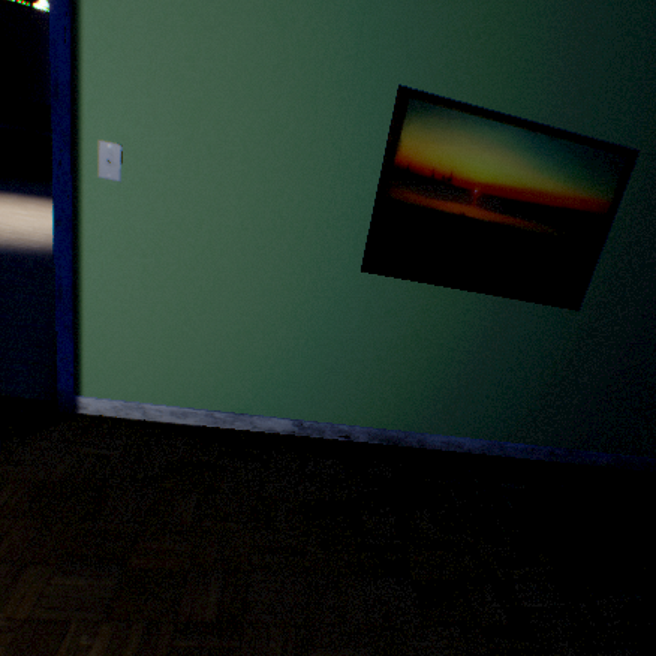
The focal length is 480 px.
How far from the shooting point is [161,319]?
2880 millimetres

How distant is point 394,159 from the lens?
8.66ft

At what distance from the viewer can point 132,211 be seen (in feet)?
8.78

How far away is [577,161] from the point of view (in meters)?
2.69

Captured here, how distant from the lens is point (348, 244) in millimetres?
2790

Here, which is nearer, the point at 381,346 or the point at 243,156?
the point at 243,156

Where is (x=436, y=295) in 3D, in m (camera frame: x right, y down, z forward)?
(0.68, -0.19, 2.92)

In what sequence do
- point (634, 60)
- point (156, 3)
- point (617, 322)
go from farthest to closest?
point (617, 322)
point (634, 60)
point (156, 3)

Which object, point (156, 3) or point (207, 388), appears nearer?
point (156, 3)

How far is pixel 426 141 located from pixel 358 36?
0.60 meters

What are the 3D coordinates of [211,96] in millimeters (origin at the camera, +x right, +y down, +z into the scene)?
(-562, -1140, 2512)

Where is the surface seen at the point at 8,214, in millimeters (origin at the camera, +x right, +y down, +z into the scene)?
(-4555, -1600, 7507)

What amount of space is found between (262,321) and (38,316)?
243 cm

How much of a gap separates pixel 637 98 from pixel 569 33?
0.54 m

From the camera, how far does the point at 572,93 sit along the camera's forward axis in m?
2.58

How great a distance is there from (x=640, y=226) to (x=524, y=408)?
4.52ft

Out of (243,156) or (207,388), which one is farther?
(207,388)

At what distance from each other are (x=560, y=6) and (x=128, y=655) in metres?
3.45

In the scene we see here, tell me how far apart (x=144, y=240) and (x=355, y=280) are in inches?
46.1

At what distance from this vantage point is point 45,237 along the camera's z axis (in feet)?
22.1

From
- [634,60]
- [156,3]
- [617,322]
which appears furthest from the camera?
[617,322]

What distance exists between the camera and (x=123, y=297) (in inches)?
111

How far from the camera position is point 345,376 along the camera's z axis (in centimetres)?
307
